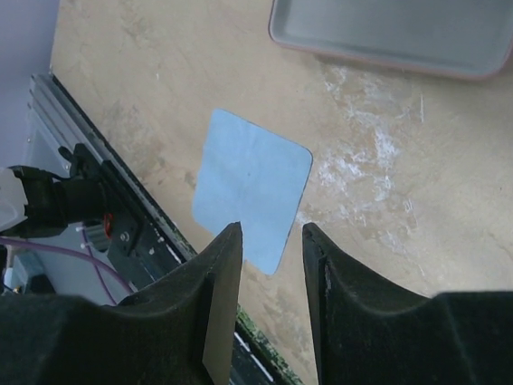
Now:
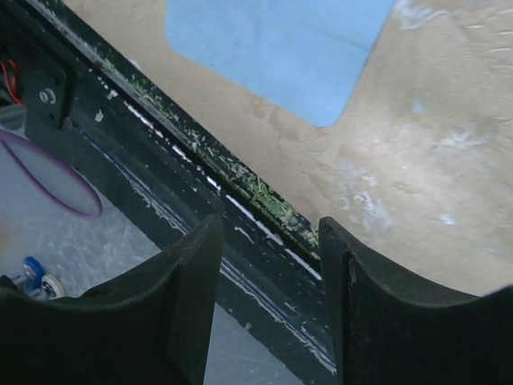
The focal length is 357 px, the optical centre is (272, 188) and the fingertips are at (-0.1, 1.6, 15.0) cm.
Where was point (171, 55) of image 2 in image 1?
[194, 223]
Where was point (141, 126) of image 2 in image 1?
[174, 260]
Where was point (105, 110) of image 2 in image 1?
[155, 248]
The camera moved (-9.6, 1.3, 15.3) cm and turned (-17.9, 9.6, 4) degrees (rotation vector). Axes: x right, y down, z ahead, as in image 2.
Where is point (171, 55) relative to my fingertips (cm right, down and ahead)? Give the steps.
In image 1: (194, 223)
Lens distortion: small
With the camera's turn undone = (194, 223) rotated by (17.9, -9.6, -4) degrees = (125, 117)
Parallax in y = 117 − 55 = 62 px
Pixels from centre = 117 − 188 = -71 px
Depth = (focal length × move down − pixels from centre × move ahead) ÷ parallax = (357 × 1.3 − (-71) × 15.3) ÷ 62 = (464.1 − (-1086.3)) ÷ 62 = 1550.4 ÷ 62 = 25.0 cm
Right of the camera ≈ -7.2 cm
Down from the camera ≈ -9.4 cm
Offset = (right, down, depth) − fingertips = (-7.2, -9.4, 25.0) − (-0.1, 1.6, 15.0) = (-7.1, -11.0, 10.0) cm
Between the fingers? no
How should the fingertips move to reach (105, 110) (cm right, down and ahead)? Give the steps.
In image 1: (155, 248)
Lens distortion: small
With the camera's turn undone = (155, 248) rotated by (17.9, -9.6, -4) degrees = (86, 146)
Parallax in y = 146 − 110 = 36 px
Pixels from centre = 146 − 188 = -42 px
Depth = (focal length × move down − pixels from centre × move ahead) ÷ parallax = (357 × 1.3 − (-42) × 15.3) ÷ 36 = (464.1 − (-642.6)) ÷ 36 = 1106.7 ÷ 36 = 30.7 cm
Right of the camera ≈ -14.6 cm
Down from the camera ≈ -6.9 cm
Offset = (right, down, depth) − fingertips = (-14.6, -6.9, 30.7) − (-0.1, 1.6, 15.0) = (-14.5, -8.5, 15.7) cm
Between the fingers? no
